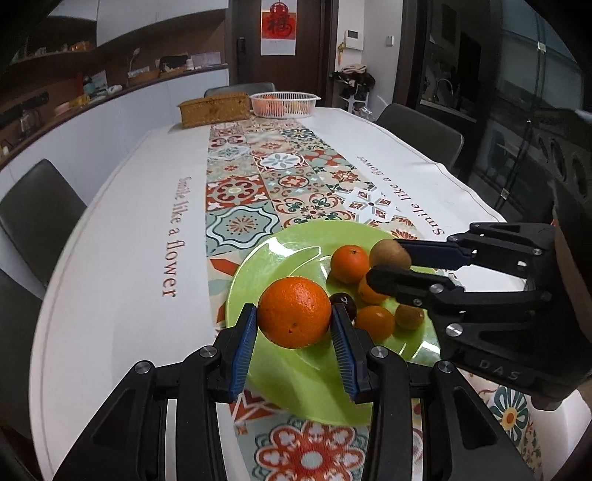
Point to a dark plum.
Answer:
(345, 302)

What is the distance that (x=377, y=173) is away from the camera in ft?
1.389

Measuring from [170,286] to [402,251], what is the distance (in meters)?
0.227

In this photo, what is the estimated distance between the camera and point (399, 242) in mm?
140

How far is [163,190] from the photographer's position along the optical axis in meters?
0.365

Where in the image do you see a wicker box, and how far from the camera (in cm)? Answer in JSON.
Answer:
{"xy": [215, 109], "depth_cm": 65.4}

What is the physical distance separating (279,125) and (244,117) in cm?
17.1

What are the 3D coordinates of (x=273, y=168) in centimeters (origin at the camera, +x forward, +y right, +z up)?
(41.4, -3.8, 15.8)

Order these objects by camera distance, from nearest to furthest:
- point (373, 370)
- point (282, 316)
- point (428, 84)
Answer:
point (373, 370), point (282, 316), point (428, 84)

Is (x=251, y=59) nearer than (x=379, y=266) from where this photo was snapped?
No

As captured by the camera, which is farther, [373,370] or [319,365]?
[319,365]

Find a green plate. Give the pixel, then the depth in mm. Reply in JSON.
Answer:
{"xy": [274, 259], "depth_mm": 233}

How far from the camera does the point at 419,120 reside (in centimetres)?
57.0

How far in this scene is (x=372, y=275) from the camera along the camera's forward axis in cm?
12.7

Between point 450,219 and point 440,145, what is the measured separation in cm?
34.6

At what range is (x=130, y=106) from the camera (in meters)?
1.091

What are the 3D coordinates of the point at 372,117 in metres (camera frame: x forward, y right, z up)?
(1.707, 0.708, 1.202)

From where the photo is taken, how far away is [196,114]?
64.6cm

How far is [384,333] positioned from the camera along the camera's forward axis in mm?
171

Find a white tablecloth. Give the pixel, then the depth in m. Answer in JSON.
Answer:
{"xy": [141, 222], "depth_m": 0.300}

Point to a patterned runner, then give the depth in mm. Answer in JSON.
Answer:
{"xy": [281, 178], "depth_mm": 389}

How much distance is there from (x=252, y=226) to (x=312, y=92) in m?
2.250
